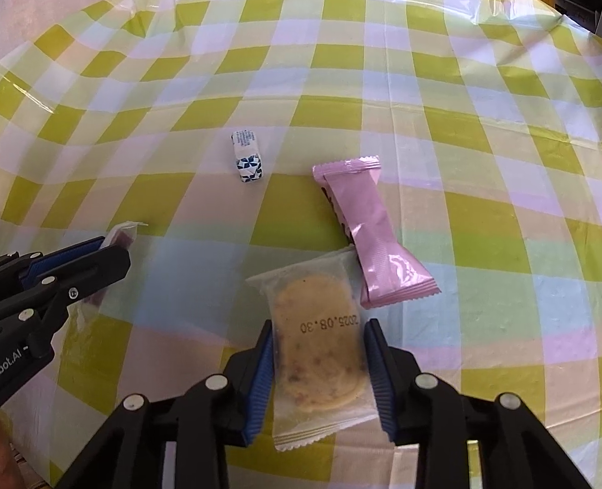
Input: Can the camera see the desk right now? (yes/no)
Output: yes
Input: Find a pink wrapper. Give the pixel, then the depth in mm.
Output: x=370, y=228, 132mm
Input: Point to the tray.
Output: I'd need a view that shows the tray, and this one doesn't.
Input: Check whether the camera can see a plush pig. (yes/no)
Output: no
